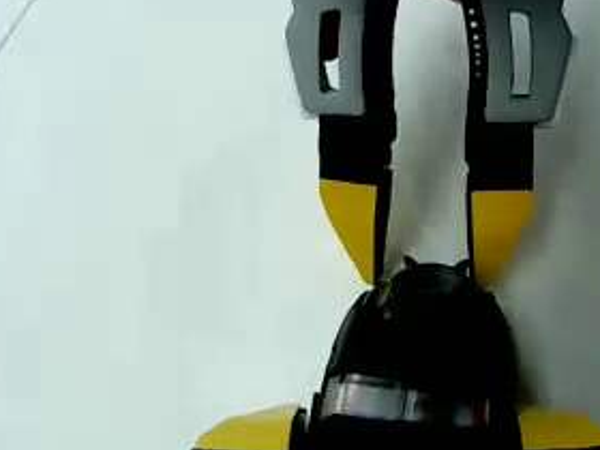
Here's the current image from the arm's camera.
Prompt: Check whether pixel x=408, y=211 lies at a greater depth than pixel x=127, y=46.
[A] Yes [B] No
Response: B

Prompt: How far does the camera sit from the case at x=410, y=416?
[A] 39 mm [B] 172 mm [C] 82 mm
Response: C

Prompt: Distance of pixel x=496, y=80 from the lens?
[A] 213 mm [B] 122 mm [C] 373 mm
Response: B

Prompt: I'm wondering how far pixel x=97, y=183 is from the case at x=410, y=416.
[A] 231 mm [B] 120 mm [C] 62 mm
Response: A

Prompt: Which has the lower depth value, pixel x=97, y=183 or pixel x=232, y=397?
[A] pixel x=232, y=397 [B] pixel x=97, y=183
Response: A

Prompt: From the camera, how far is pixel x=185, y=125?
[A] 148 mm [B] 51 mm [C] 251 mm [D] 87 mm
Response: C

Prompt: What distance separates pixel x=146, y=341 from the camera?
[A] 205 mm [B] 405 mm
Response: A

